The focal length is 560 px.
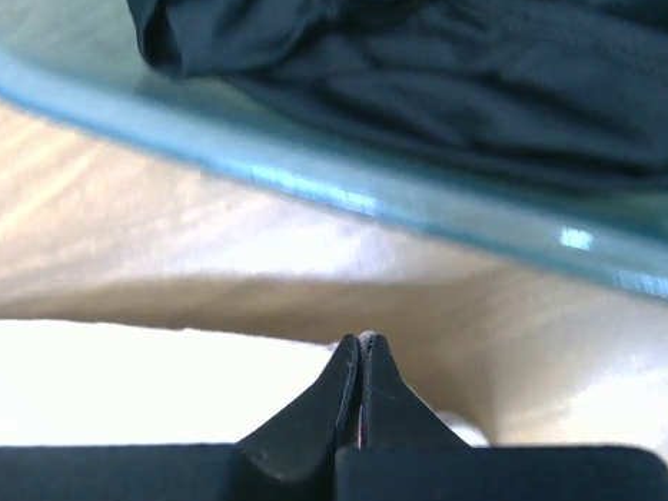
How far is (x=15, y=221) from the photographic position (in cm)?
28.9

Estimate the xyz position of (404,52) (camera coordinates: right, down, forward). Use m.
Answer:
(0.027, -0.074, 0.211)

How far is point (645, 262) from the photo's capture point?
0.427ft

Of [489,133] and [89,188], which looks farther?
[89,188]

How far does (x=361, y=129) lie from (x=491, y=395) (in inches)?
4.65

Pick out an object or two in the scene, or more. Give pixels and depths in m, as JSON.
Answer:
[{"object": "pale shirt", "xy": [97, 385], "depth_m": 0.243}]

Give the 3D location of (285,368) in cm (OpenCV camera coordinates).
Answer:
(-1.8, 4.6, 21.9)

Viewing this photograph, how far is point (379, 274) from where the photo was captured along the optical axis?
23.4cm

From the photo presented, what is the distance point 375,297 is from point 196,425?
0.304 feet

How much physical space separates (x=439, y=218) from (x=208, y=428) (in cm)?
14.7

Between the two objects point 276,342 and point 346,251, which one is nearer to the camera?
point 276,342

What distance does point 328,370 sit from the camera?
0.387ft

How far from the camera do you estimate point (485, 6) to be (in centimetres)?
20.0

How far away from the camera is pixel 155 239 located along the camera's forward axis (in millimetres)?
265

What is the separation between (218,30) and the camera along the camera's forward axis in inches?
8.54

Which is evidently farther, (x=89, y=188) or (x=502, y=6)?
(x=89, y=188)

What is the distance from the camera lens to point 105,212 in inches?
10.73

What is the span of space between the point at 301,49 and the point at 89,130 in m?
0.084
